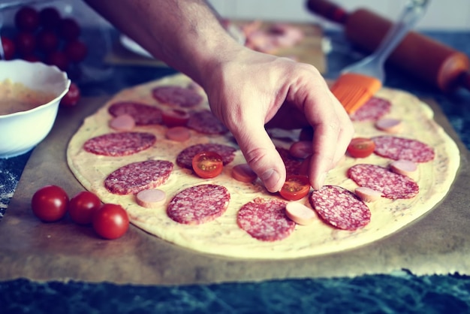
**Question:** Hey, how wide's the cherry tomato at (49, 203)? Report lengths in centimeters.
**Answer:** around 3.0 cm

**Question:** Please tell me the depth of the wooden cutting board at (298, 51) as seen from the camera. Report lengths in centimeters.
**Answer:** around 102.8 cm

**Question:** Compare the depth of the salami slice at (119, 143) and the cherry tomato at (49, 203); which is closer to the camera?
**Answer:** the cherry tomato

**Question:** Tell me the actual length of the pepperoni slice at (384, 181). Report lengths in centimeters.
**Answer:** around 6.6 cm

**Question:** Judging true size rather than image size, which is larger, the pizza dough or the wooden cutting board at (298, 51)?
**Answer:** the pizza dough

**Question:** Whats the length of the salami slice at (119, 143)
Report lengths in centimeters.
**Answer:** around 7.1 cm

